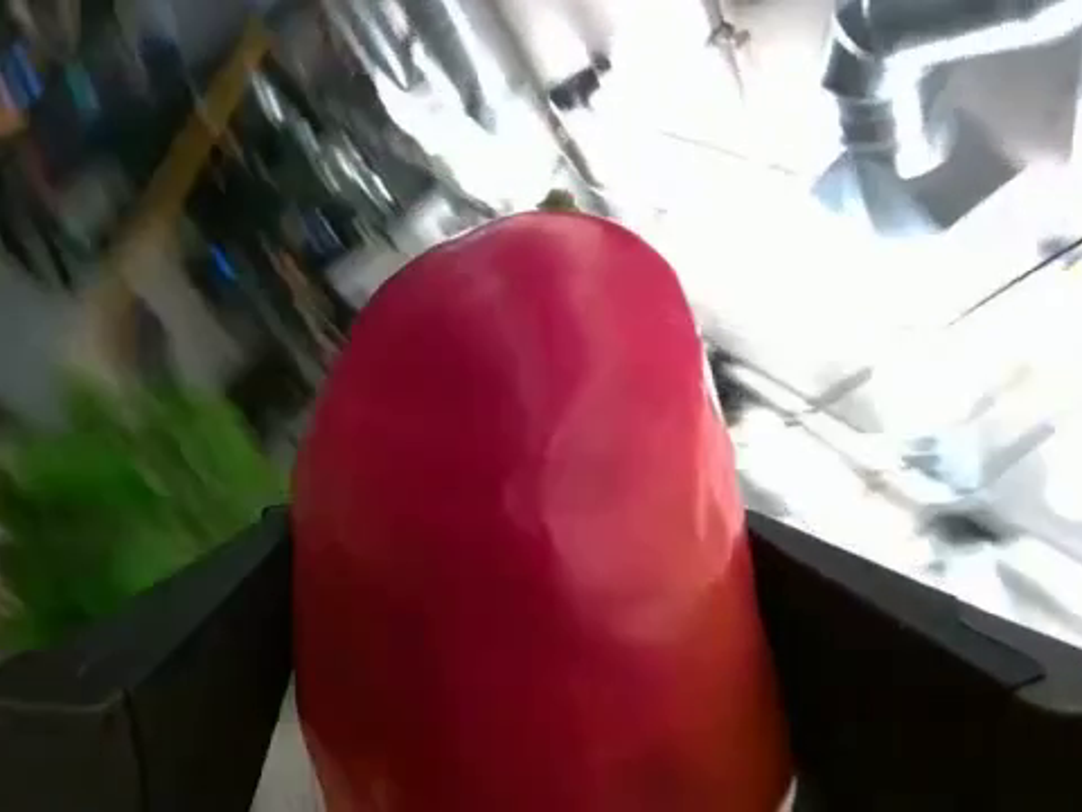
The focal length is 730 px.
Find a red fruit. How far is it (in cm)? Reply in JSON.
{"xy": [533, 657], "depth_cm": 7.3}
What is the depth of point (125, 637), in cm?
6.6
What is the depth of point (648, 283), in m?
0.087
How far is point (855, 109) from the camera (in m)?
2.266
